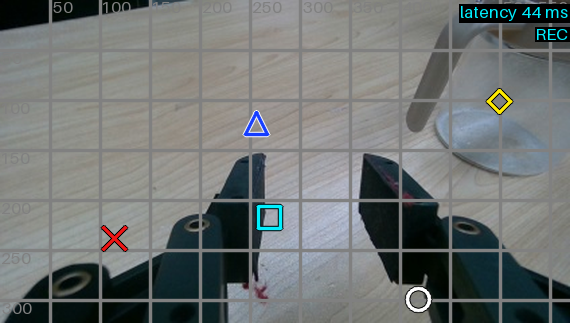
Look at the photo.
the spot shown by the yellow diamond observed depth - 17.5 centimeters
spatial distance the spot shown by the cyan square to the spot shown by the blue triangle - 8.8 centimeters
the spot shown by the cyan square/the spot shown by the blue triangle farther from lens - The spot shown by the blue triangle
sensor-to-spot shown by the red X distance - 15.4 centimeters
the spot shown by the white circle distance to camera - 13.2 centimeters
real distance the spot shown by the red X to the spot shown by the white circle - 15.5 centimeters
